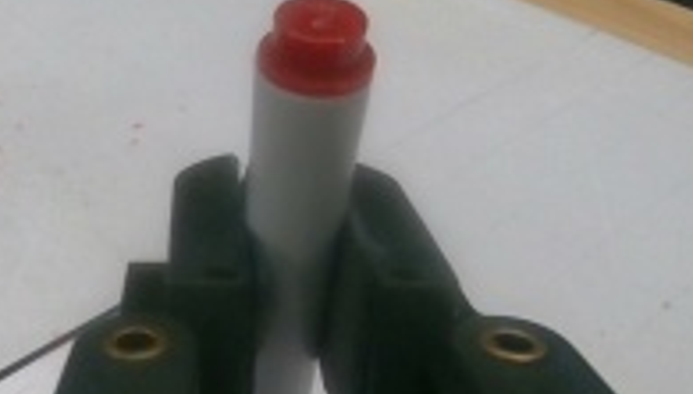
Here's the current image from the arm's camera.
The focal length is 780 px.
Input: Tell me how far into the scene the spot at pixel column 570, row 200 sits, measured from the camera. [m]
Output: 0.315
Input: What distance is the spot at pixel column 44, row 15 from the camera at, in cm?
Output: 41.2
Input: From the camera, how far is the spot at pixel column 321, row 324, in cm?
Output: 9.5
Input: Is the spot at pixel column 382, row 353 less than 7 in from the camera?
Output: yes
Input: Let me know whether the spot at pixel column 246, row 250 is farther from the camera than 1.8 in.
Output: yes
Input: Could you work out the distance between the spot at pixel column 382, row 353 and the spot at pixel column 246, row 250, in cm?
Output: 1.8
